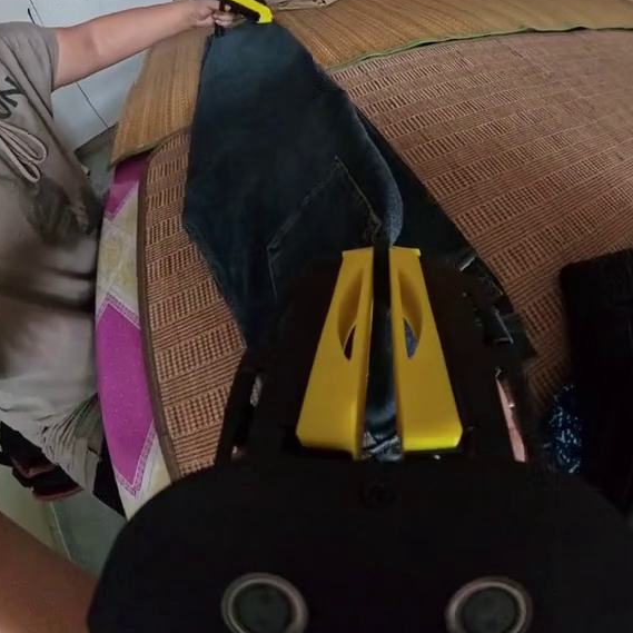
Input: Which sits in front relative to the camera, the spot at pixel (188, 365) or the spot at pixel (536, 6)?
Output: Going with the spot at pixel (188, 365).
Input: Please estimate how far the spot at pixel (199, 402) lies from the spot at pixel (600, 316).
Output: roughly 0.65 metres
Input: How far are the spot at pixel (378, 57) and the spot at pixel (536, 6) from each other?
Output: It's about 1.07 metres.
